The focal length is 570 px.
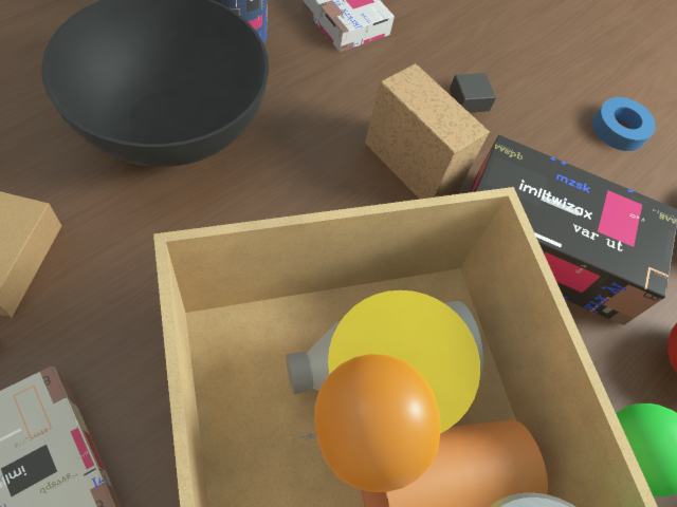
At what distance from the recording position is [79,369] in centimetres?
44.3

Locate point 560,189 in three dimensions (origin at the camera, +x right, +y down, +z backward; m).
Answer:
(0.196, -0.057, -0.508)

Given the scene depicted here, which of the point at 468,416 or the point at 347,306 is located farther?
the point at 347,306

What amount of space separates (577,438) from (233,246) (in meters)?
0.266

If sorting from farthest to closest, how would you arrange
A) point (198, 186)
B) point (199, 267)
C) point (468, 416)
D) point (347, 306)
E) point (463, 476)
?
point (198, 186)
point (347, 306)
point (468, 416)
point (199, 267)
point (463, 476)

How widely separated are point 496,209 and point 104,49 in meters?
0.401

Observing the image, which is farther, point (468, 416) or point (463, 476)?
point (468, 416)

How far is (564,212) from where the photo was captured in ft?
1.626

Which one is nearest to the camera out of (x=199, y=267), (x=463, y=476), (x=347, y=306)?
(x=463, y=476)

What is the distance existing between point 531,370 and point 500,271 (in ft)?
0.257

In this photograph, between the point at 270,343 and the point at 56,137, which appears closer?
the point at 270,343

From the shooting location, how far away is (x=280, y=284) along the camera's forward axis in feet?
1.533

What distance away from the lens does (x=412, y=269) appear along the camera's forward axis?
1.649ft

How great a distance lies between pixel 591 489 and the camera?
1.230ft

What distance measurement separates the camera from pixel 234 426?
1.422ft

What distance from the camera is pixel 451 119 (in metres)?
0.501

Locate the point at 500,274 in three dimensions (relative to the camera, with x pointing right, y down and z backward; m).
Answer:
(0.128, 0.016, -0.452)

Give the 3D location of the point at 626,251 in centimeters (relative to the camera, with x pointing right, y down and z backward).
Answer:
(24.3, -0.1, -48.3)

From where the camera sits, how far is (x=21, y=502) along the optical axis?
36.9 cm

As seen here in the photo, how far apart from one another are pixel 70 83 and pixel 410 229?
341mm

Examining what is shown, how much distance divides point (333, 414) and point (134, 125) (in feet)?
1.250

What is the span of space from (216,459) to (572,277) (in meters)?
0.329

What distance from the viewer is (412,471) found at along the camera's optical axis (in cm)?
30.7
